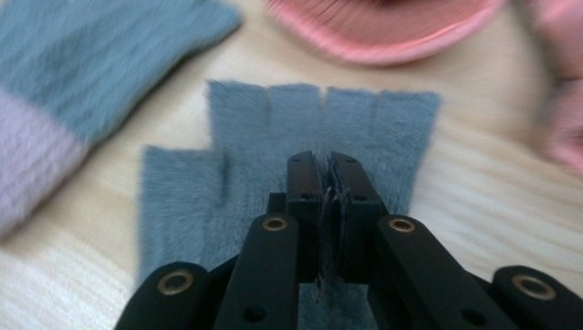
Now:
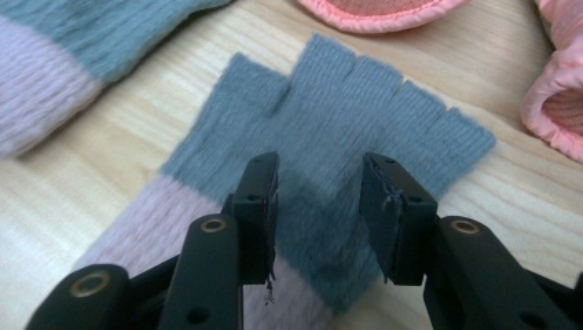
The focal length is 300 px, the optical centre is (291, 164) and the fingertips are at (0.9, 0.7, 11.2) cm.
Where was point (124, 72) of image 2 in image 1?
[114, 126]
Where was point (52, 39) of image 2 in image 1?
[28, 96]
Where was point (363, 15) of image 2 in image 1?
[371, 45]
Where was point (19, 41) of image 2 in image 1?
out of view
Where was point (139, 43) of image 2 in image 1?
[130, 92]
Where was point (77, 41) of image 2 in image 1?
[58, 97]
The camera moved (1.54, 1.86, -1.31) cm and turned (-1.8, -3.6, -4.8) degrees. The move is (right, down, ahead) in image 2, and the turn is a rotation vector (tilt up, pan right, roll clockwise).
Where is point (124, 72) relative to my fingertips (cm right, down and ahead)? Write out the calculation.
In image 1: (114, 126)
Lens distortion: small
Without the rotation = (114, 126) rotated by (1.8, 3.6, 4.8) degrees = (142, 104)
Shift in y = 104 - 72 = 32 px
Pixels from centre = 104 - 164 = -60 px
Depth = (focal length * move down - pixels from centre * move ahead) / shift = (300 * 1.86 - (-60) * (-1.31)) / 32 = (558 - 78.6) / 32 = 479.4 / 32 = 15.0 cm
Right of the camera = (x - centre x) * depth / focal length = (124 - 291) * 15.0 / 300 = -8.3 cm
Down from the camera = (y - centre y) * depth / focal length = (72 - 164) * 15.0 / 300 = -4.6 cm
From the fingertips = (right, down, depth) - fingertips = (-8.3, -4.6, 15.0) - (0.9, 0.7, 11.2) = (-9.2, -5.3, 3.8) cm
Between the fingers? no
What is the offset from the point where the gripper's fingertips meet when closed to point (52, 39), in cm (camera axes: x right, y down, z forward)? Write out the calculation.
In image 1: (28, 96)
Lens distortion: small
Without the rotation = (28, 96) rotated by (1.8, 3.6, 4.8) degrees = (64, 70)
Shift in y = 70 - 39 = 31 px
Pixels from centre = 70 - 164 = -94 px
Depth = (focal length * move down - pixels from centre * move ahead) / shift = (300 * 1.86 - (-94) * (-1.31)) / 31 = (558 - 123.14) / 31 = 434.86 / 31 = 14.0 cm
Right of the camera = (x - centre x) * depth / focal length = (52 - 291) * 14.0 / 300 = -11.2 cm
Down from the camera = (y - centre y) * depth / focal length = (39 - 164) * 14.0 / 300 = -5.8 cm
From the fingertips = (right, down, depth) - fingertips = (-11.2, -5.8, 14.0) - (0.9, 0.7, 11.2) = (-12.1, -6.5, 2.8) cm
Between the fingers? no
